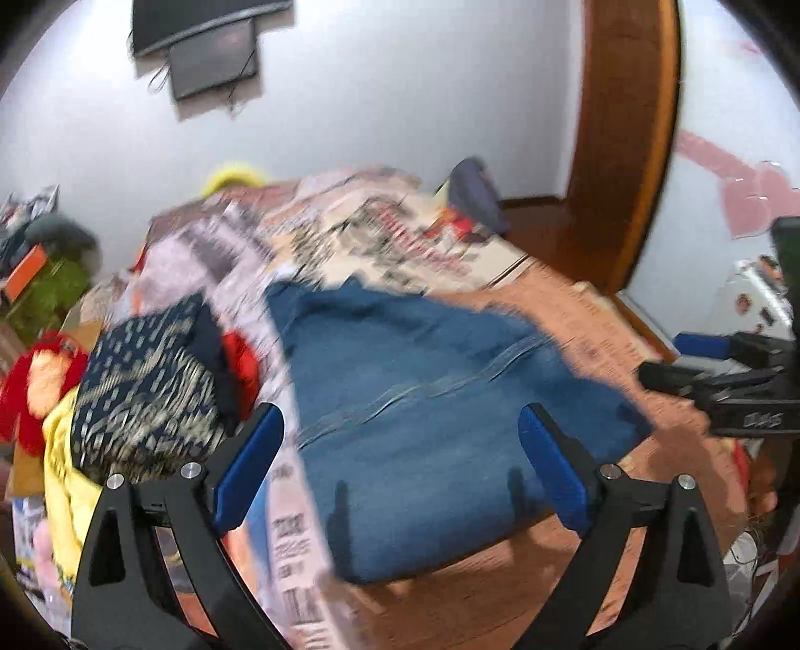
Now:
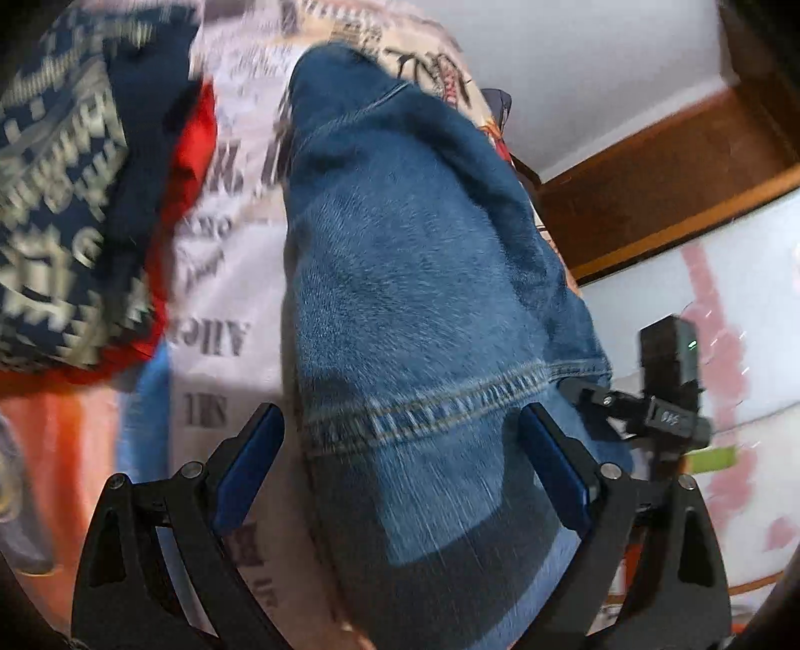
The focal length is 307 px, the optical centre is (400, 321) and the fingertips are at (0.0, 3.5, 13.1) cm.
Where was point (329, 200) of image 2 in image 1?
[296, 365]
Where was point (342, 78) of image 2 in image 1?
[280, 303]
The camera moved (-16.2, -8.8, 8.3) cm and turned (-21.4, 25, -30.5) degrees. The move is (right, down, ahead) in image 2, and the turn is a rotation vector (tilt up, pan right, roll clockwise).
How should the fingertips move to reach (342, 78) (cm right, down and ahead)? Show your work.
Same point in image 1: (280, 303)
Lens distortion: significant, but it mostly cancels in the depth
Without the rotation = (280, 303) rotated by (21.4, -25, 30.5) degrees = (127, 9)
Shift in x = 127 - 342 = -215 px
Pixels from centre = 127 - 400 = -273 px
Depth = (focal length · move right - pixels from centre · move ahead) / shift = (307 · (-16.2) - (-273) · 8.3) / (-215) = (-4973.4 - (-2265.9)) / (-215) = -2707.5 / (-215) = 12.6 cm
Right of the camera ≈ -3.2 cm
Down from the camera ≈ -13.3 cm
From the fingertips = (right, down, depth) - fingertips = (-3.2, -13.3, 12.6) - (0.0, 3.5, 13.1) = (-3.2, -16.8, -0.5) cm
Is that point where the fingertips would close? no
